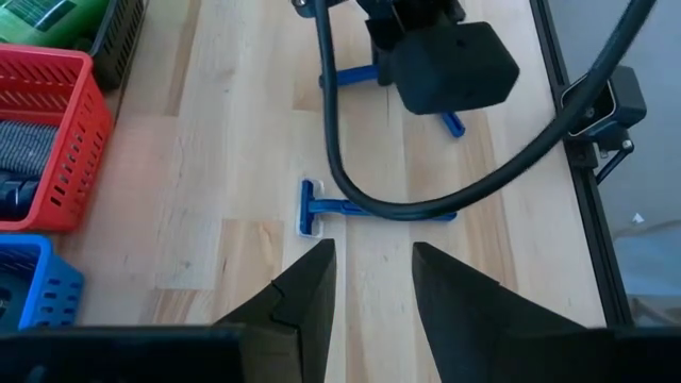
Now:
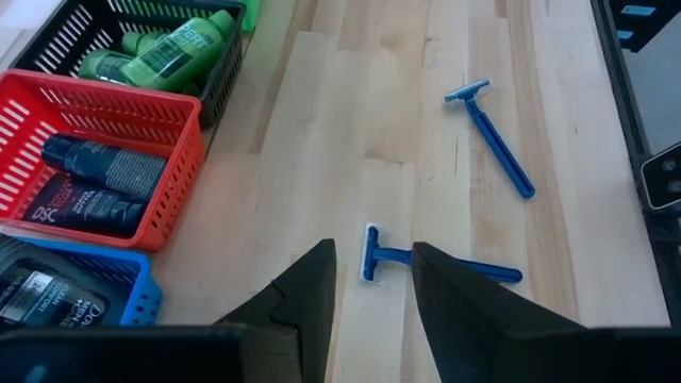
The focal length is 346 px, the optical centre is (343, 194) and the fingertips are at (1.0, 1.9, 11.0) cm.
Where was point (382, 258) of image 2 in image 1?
[318, 210]
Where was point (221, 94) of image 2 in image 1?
[122, 49]
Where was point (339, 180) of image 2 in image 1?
[269, 135]
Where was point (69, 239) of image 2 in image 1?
out of view
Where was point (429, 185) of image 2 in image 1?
[362, 133]
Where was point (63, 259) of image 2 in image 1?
out of view
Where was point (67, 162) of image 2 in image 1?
out of view
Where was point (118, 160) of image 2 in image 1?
[2, 133]
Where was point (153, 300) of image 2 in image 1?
[69, 284]
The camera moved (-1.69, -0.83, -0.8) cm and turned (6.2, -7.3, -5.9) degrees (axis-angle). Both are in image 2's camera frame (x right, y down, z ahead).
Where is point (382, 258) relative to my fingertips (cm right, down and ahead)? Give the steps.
Match in image 1: (318, 210)
Lens distortion: small
With the camera's turn undone = (318, 210) rotated by (-6.2, 7.3, 5.9) degrees = (359, 247)
Shift in x = 359 - 382 = -23 px
Pixels from centre = 359 - 343 = 16 px
Depth = (focal length * move right - pixels from centre * move ahead) / shift = (346 * (-1.69) - 16 * (-0.8)) / (-23) = (-584.74 - (-12.8)) / (-23) = -571.94 / (-23) = 24.9 cm
Right of the camera = (x - centre x) * depth / focal length = (382 - 343) * 24.9 / 346 = 2.8 cm
Down from the camera = (y - centre y) * depth / focal length = (258 - 194) * 24.9 / 346 = 4.6 cm
Offset = (right, down, depth) - fingertips = (2.8, 4.6, 24.9) - (1.0, 1.9, 11.0) = (1.8, 2.7, 13.9) cm
Between the fingers? no
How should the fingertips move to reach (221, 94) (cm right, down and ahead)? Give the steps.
Match in image 1: (122, 49)
Lens distortion: small, but the point shifts too little to triangulate reliably
Estimated depth: about 29.0 cm
Right of the camera = (x - centre x) * depth / focal length = (221 - 343) * 29.0 / 346 = -10.2 cm
Down from the camera = (y - centre y) * depth / focal length = (94 - 194) * 29.0 / 346 = -8.4 cm
Offset = (right, down, depth) - fingertips = (-10.2, -8.4, 29.0) - (1.0, 1.9, 11.0) = (-11.2, -10.3, 18.0) cm
Between the fingers? no
